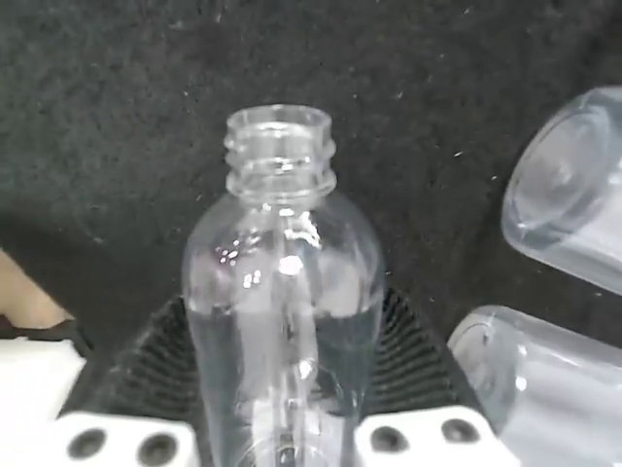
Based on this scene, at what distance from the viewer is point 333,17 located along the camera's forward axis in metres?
0.12

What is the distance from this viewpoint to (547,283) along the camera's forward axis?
0.462 ft

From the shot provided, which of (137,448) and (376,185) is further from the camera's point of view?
(376,185)

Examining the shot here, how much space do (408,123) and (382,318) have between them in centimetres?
5.7

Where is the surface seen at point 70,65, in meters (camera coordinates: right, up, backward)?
(-0.068, 0.047, -0.128)

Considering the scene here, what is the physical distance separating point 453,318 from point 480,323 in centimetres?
1.1

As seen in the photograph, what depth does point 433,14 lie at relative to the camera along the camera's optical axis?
4.78 inches

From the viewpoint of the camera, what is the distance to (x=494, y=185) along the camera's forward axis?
0.13 m

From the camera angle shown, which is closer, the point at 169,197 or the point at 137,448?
the point at 137,448

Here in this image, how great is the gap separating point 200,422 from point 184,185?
0.07 meters

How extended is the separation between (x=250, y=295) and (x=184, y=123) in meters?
0.06

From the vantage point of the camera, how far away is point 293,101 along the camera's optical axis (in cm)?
12.9

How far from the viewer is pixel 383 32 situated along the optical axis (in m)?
0.12

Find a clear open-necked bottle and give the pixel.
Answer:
(283,282)

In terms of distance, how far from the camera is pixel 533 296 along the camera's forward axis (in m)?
0.14

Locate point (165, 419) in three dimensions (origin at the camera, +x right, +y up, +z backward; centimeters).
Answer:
(-2.6, -3.6, -8.4)

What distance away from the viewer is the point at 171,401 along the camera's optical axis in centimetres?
8.9
